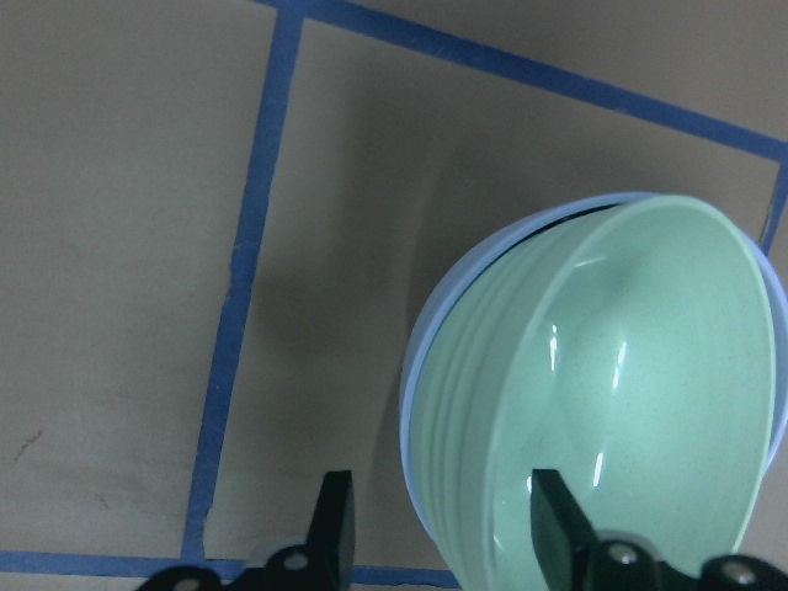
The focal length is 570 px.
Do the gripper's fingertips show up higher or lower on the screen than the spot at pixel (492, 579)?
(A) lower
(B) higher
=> (B)
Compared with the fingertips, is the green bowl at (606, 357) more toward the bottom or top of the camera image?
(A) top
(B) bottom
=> (A)
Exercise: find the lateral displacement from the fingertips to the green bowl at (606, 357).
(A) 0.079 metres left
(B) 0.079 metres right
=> (B)
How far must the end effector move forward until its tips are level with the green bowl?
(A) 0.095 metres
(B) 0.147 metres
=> (A)
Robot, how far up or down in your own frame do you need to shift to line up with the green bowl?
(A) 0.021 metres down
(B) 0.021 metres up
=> (B)
